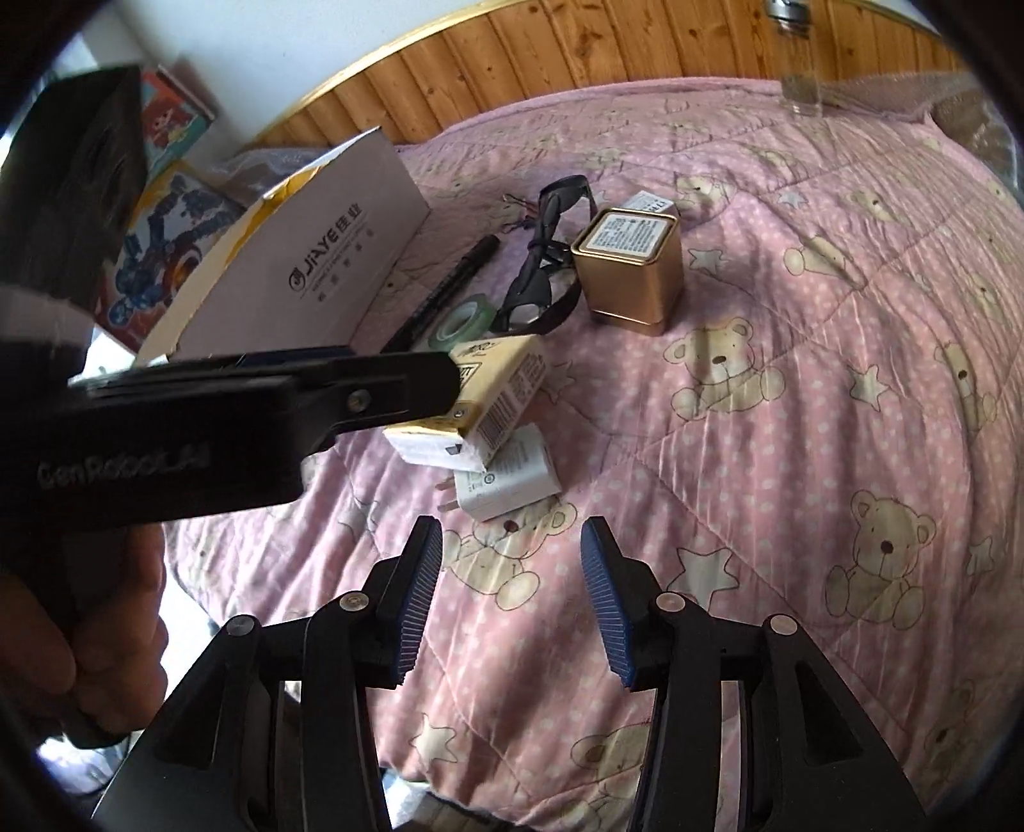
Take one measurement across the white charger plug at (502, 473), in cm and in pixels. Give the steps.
Physical size: about 4.4 cm
Edges: (456, 491), (550, 456)
Size in the image = sqrt((550 - 456)^2 + (491 - 456)^2) = 100 px
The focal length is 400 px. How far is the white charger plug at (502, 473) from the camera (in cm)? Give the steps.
Distance = focal length * physical size / size in the image = 400 * 4.4 / 100 = 17.6 cm
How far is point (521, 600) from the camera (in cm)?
15.0
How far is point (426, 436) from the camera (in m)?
0.16
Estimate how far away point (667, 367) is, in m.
0.18
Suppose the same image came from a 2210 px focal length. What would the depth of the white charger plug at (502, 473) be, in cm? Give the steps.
Distance = focal length * physical size / size in the image = 2210 * 4.4 / 100 = 97.2 cm
